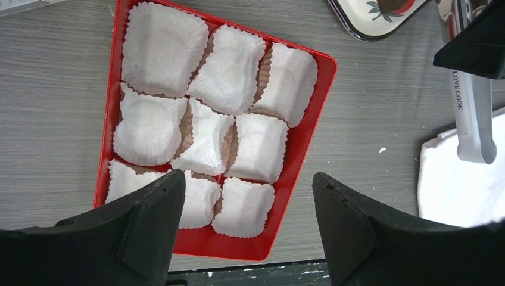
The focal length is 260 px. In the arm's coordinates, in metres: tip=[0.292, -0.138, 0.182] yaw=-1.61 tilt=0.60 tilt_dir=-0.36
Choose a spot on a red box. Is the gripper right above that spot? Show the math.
Red box: pixel (200, 242)
Spot straight below the gripper: (222, 121)
Gap right in the picture ≈ -0.033 m
Gap up in the picture ≈ -0.148 m
Picture right, in the arm's axes = (cos(yaw), sin(yaw)) = (cos(-1.61), sin(-1.61)) = (-0.039, -0.999)
Picture up, in the arm's axes = (-sin(yaw), cos(yaw)) = (0.999, -0.039)
Move = gap right × picture right + gap up × picture up = -0.033 × (-0.039, -0.999) + (-0.148) × (0.999, -0.039) = (-0.147, 0.039) m
Target = tip + move = (0.292, -0.138) + (-0.147, 0.039) = (0.145, -0.099) m
Distance to move = √((-0.147)² + 0.039²) = 0.152 m
Lined up (within 0.02 m)? 0.152 ≥ 0.02, so no
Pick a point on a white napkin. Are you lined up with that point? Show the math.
White napkin: pixel (460, 186)
Spot straight below the gripper: (222, 121)
Gap right in the picture ≈ 0.359 m
Gap up in the picture ≈ -0.117 m
Picture right, in the arm's axes = (cos(yaw), sin(yaw)) = (cos(-1.61), sin(-1.61)) = (-0.039, -0.999)
Picture up, in the arm's axes = (-sin(yaw), cos(yaw)) = (0.999, -0.039)
Move = gap right × picture right + gap up × picture up = 0.359 × (-0.039, -0.999) + (-0.117) × (0.999, -0.039) = (-0.131, -0.354) m
Target = tip + move = (0.292, -0.138) + (-0.131, -0.354) = (0.161, -0.492) m
Distance to move = √((-0.131)² + (-0.354)²) = 0.377 m
Lined up (within 0.02 m)? 0.377 ≥ 0.02, so no
